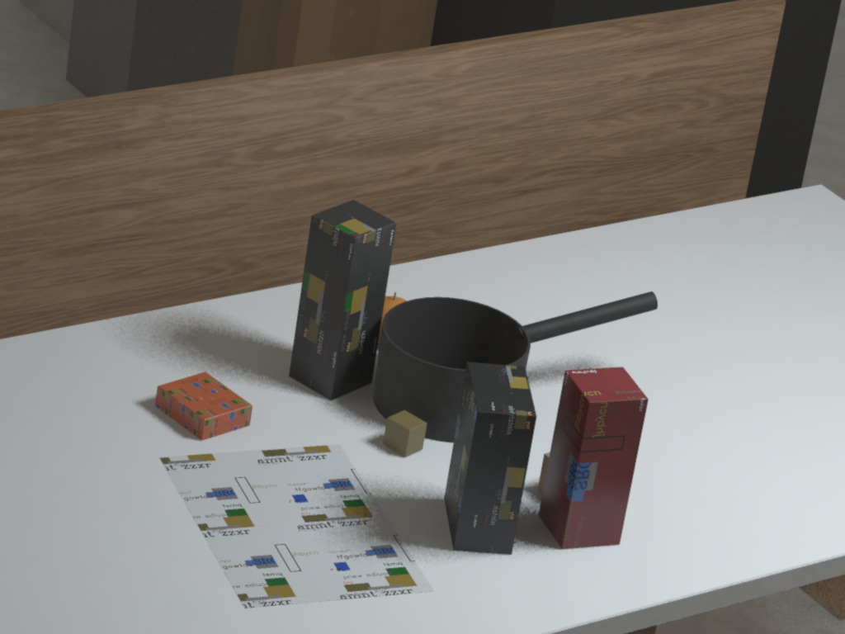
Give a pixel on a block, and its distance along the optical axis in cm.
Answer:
(404, 433), 392.1 cm

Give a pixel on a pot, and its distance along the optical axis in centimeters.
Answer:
(456, 338), 409.6 centimeters

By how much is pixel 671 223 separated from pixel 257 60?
4.401 ft

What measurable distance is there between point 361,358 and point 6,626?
26.00 inches

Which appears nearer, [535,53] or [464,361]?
[464,361]

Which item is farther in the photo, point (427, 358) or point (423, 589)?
point (427, 358)

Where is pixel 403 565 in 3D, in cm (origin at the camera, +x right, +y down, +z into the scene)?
(-2.0, 26.2, 373.6)

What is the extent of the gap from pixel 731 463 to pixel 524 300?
1.329ft

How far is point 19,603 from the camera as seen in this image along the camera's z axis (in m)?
3.57

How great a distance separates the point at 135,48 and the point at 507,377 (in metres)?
3.00

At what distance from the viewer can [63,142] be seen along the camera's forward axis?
4.15 metres

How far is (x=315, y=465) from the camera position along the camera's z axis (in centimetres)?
389.0

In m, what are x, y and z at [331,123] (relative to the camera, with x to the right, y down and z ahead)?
(-0.113, -0.239, 4.371)

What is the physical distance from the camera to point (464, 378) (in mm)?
3934

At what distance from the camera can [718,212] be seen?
4593 millimetres

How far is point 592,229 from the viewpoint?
14.760ft

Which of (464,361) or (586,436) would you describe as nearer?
(586,436)

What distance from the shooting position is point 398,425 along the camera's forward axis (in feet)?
12.87

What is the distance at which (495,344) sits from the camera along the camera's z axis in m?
4.08
